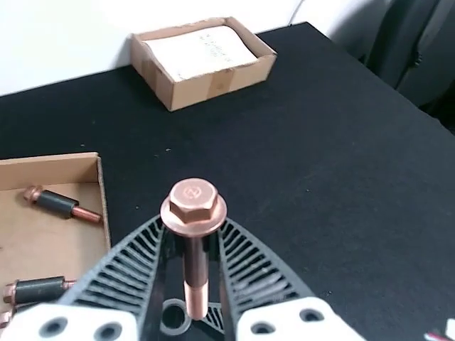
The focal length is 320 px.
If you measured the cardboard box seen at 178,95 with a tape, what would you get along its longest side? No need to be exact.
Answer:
9in
